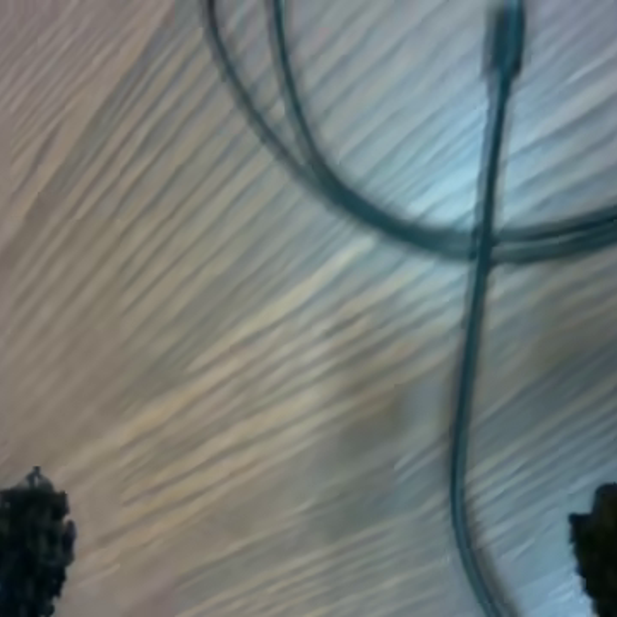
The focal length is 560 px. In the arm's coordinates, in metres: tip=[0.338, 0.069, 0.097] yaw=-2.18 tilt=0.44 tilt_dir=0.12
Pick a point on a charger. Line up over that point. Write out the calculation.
Charger: pixel (473, 360)
Going straight down, the gripper lands at: (429, 373)
Offset right in the image ≈ 0.016 m
Offset up in the image ≈ 0.005 m
Image right, in the arm's axes = (cos(yaw), sin(yaw)) = (cos(-2.18), sin(-2.18)) = (-0.572, -0.820)
Image up, in the arm's axes = (-sin(yaw), cos(yaw)) = (0.820, -0.572)
Move = offset right × image right + offset up × image up = 0.016 × (-0.572, -0.820) + 0.005 × (0.820, -0.572) = (-0.005, -0.016) m
Target = tip + move = (0.338, 0.069) + (-0.005, -0.016) = (0.333, 0.053) m
Length of the move = √((-0.005)² + (-0.016)²) = 0.017 m
Lined up before the move (within 0.02 m)? 0.017 < 0.02, so yes
